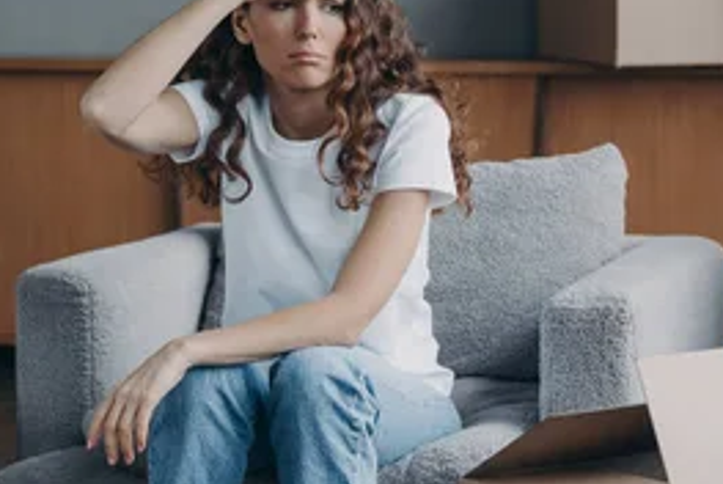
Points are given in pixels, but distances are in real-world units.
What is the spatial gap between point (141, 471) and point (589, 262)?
2.38ft

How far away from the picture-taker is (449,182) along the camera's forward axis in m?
2.51

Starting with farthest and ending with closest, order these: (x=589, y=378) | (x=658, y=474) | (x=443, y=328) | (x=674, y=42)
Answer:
(x=674, y=42) → (x=443, y=328) → (x=589, y=378) → (x=658, y=474)

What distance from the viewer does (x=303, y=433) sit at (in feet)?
7.62

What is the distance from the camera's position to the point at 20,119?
16.3 feet

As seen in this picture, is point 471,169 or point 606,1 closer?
point 471,169

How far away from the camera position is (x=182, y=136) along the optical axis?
263 centimetres

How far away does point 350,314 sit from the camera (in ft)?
7.95

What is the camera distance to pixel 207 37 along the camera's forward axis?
2.64m

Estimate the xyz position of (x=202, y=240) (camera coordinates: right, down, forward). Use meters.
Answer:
(-0.23, 0.00, 3.00)

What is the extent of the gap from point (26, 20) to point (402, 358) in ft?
9.34

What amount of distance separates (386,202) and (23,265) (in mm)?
2609

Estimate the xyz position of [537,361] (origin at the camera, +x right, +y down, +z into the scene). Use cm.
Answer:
(25, 17, 294)

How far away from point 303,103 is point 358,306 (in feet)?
1.04

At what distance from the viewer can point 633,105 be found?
14.9ft

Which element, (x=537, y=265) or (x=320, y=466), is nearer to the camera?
(x=320, y=466)

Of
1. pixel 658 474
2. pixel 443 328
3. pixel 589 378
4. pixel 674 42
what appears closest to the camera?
pixel 658 474

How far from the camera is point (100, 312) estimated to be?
2666 millimetres

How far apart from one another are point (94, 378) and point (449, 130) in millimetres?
551

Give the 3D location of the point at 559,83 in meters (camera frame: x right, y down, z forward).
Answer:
(0.43, -0.35, 4.59)

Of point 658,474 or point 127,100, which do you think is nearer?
point 658,474

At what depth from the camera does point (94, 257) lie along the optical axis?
2.76 m

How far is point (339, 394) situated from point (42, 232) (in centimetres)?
271
